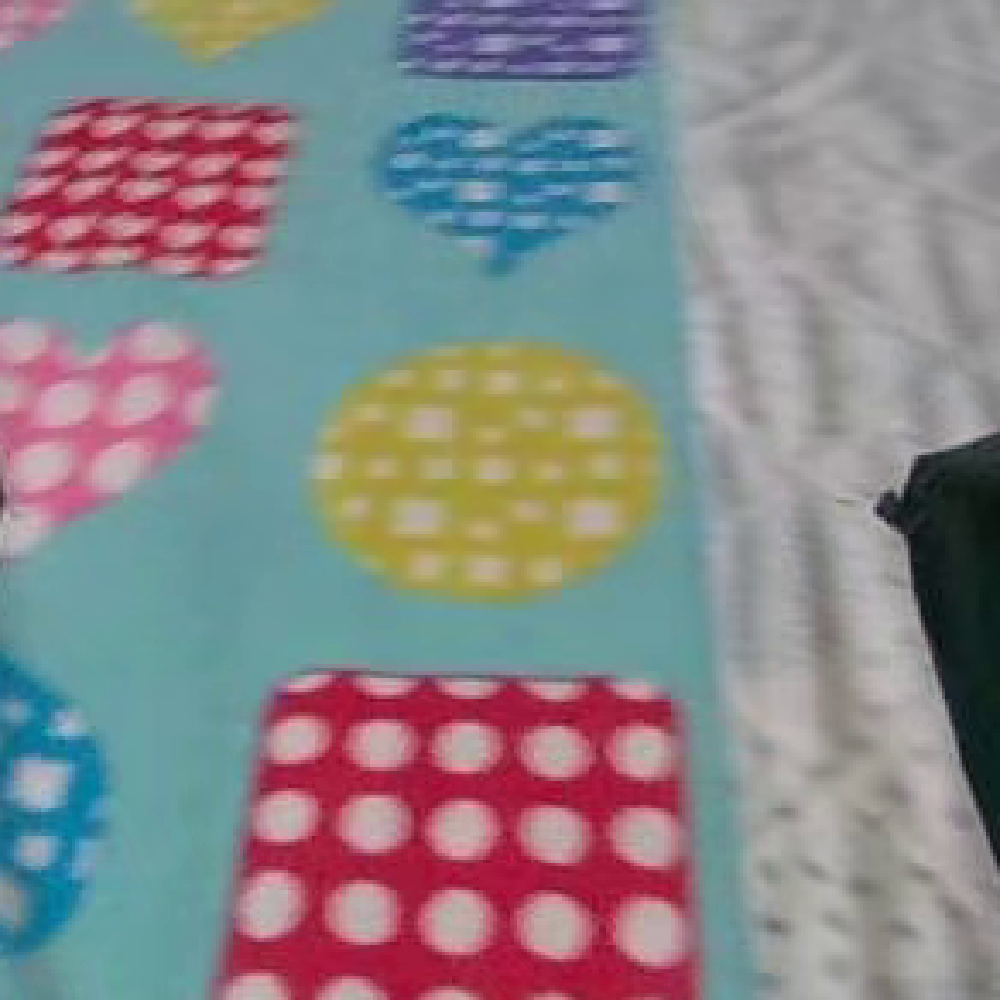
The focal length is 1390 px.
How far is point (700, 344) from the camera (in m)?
0.59
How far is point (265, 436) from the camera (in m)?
0.57
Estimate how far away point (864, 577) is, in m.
0.50
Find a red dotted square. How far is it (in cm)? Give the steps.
Pixel: (460, 905)
Endpoints: (234, 901), (693, 915)
Apparent size = sqrt((693 - 234)^2 + (915 - 901)^2) = 459 px
Physical size ≈ 13.7 cm
Distance from the camera = focal length * physical size / apparent size = 1390 * 13.7 / 459 = 41.5 cm
